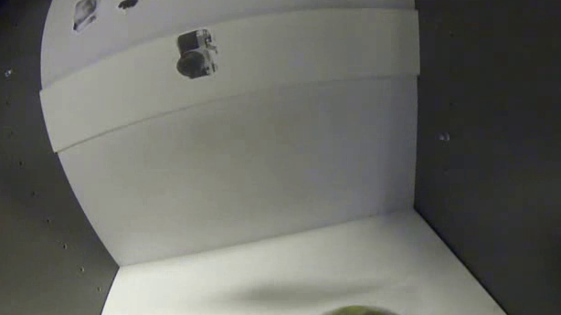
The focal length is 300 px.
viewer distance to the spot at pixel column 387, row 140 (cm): 26.7
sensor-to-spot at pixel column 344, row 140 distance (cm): 26.6
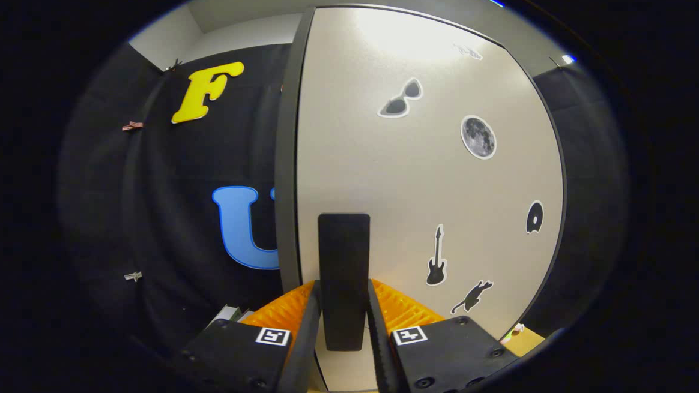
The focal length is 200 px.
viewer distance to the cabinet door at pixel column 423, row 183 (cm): 14.2
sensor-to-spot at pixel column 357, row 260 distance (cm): 11.2
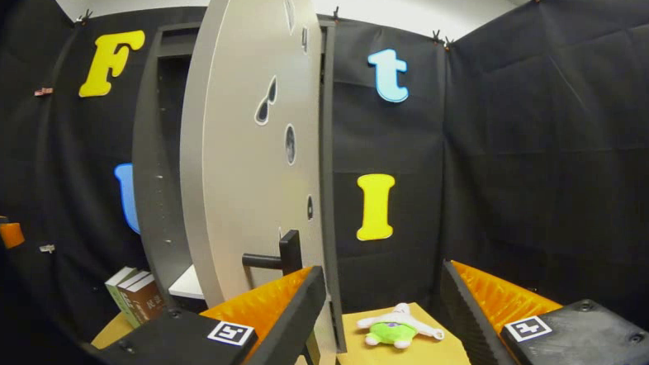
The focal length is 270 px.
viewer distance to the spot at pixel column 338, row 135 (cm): 98.0
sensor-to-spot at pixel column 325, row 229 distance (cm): 46.3
